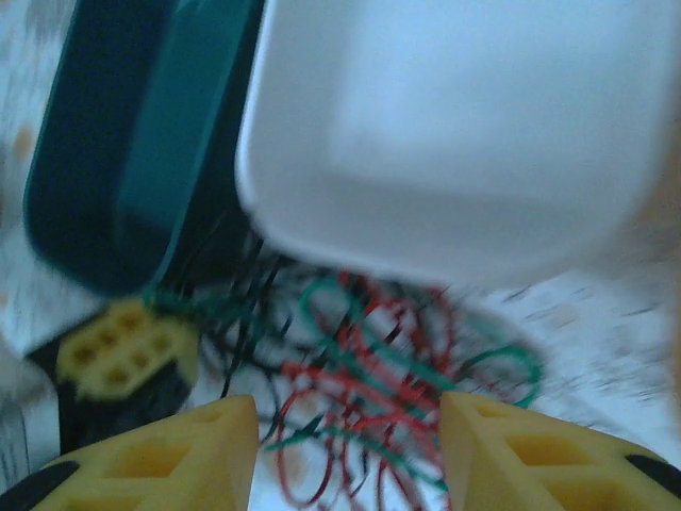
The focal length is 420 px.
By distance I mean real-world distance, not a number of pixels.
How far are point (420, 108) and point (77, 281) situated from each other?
0.739ft

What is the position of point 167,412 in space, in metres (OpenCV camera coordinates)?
(-0.081, 0.072, 0.190)

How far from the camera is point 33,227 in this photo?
11.15 inches

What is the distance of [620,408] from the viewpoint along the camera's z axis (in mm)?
171

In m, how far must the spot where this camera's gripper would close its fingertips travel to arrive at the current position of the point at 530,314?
0.13

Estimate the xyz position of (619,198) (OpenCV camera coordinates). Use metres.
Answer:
(0.120, -0.024, 0.178)

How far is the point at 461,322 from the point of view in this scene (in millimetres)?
205

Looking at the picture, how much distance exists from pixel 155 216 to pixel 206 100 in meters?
0.10

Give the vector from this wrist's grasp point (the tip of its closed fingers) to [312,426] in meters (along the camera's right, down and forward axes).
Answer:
(-0.019, 0.062, 0.144)

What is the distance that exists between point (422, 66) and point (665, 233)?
0.465 feet

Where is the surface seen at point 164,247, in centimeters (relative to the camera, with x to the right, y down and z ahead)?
(-13.3, -0.6, 30.7)

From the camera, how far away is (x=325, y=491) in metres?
0.23

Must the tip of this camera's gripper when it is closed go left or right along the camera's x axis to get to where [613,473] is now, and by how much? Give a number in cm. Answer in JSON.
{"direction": "right", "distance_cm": 3.8}

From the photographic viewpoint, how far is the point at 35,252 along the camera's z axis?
0.27m

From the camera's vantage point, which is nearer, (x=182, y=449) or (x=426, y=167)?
(x=182, y=449)

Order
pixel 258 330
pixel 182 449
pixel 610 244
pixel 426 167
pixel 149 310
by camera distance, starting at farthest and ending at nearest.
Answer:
pixel 258 330 > pixel 426 167 > pixel 149 310 > pixel 610 244 > pixel 182 449

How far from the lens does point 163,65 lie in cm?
32.8

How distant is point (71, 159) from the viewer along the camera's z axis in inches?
12.89

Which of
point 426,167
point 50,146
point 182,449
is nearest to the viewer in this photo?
point 182,449

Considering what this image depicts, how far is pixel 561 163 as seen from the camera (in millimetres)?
190

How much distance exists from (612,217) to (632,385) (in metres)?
0.07

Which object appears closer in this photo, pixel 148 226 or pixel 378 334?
pixel 378 334

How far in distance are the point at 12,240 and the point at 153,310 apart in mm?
334

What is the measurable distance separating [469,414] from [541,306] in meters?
0.13

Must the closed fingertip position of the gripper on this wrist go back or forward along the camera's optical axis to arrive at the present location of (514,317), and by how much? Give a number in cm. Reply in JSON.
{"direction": "forward", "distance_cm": 10.0}

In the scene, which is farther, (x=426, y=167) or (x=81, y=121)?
(x=81, y=121)

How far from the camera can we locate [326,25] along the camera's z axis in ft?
0.79
